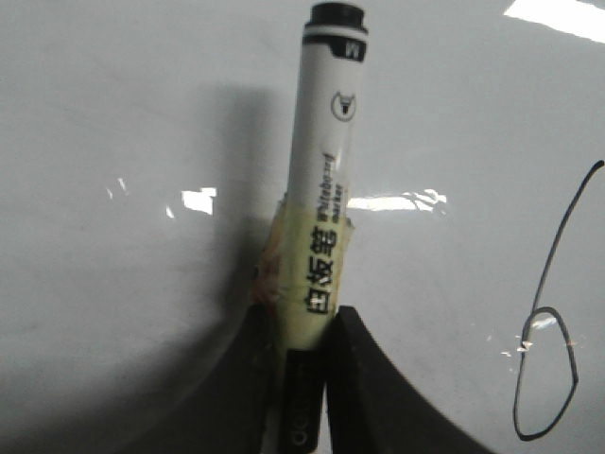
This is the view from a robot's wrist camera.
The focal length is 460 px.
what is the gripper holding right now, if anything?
a white and black whiteboard marker

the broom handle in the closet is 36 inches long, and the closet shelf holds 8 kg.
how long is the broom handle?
the broom handle is 36 inches long.

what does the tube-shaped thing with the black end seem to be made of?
it looks like it's made of plastic.

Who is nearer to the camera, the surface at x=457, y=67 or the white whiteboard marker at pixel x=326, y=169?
The white whiteboard marker at pixel x=326, y=169

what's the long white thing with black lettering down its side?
a whiteboard marker

